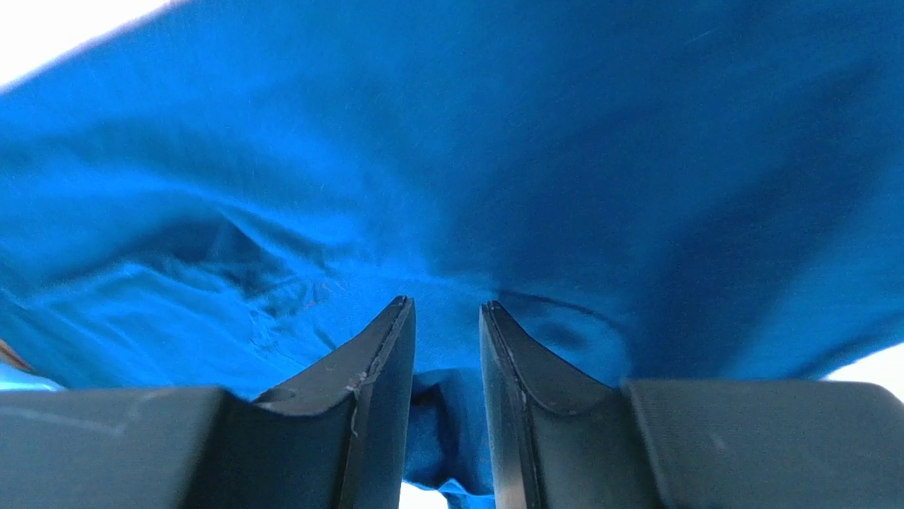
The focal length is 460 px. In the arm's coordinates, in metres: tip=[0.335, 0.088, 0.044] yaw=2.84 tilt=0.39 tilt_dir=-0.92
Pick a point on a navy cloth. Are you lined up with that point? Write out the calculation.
Navy cloth: at (607, 163)
Where the gripper would land: (463, 265)
Gap right in the picture ~ 0.041 m
Gap up in the picture ~ 0.046 m
Picture right, in the arm's axes = (cos(yaw), sin(yaw)) = (cos(2.84), sin(2.84)) = (-0.955, 0.297)
Picture up, in the arm's axes = (-sin(yaw), cos(yaw)) = (-0.297, -0.955)
Move = gap right * picture right + gap up * picture up = 0.041 * (-0.955, 0.297) + 0.046 * (-0.297, -0.955) = (-0.053, -0.032) m
Target = tip + move = (0.335, 0.088) + (-0.053, -0.032) = (0.282, 0.056) m
Length of the move = sqrt((-0.053)**2 + (-0.032)**2) = 0.062 m
Lined up (within 0.02 m)? 0.062 >= 0.02, so no
